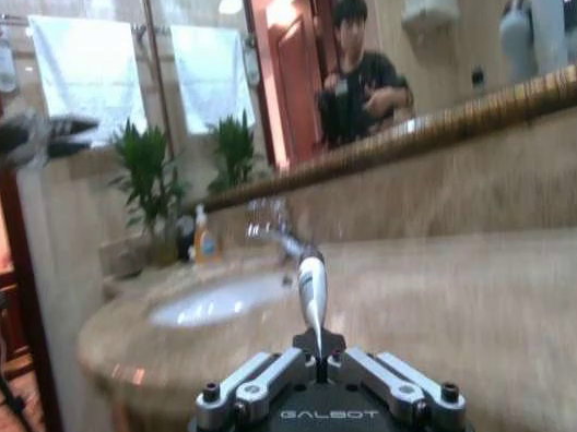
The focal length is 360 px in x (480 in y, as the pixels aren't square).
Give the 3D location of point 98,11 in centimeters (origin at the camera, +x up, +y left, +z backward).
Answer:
(70.9, 87.6, -168.3)

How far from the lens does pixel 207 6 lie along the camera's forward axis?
6.462ft

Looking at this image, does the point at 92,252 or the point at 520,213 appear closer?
the point at 520,213

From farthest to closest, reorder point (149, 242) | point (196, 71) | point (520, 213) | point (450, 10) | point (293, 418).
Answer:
point (450, 10)
point (196, 71)
point (149, 242)
point (520, 213)
point (293, 418)

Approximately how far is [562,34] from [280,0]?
2148 millimetres

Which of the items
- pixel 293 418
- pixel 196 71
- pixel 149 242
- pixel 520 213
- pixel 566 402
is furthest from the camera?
pixel 196 71

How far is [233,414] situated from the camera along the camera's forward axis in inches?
5.11

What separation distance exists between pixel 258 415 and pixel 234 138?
1.606 meters

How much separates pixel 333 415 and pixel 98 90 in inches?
72.97

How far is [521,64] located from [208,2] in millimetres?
1536

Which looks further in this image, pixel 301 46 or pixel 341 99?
pixel 301 46

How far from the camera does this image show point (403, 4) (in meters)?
2.543

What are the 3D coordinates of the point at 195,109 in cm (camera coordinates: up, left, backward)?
(42.1, 49.4, -191.1)

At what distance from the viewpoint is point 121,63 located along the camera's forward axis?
5.675 ft

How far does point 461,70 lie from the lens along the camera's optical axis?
111.23 inches

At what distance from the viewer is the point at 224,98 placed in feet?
6.573

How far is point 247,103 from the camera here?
2078 mm

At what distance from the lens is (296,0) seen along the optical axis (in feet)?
9.178

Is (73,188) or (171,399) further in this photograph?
(73,188)

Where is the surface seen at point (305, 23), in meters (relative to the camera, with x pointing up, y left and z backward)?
(1.102, -0.129, -2.741)

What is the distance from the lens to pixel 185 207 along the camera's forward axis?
1.585 m

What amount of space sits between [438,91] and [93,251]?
2554 millimetres

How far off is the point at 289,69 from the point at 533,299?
109.52 inches
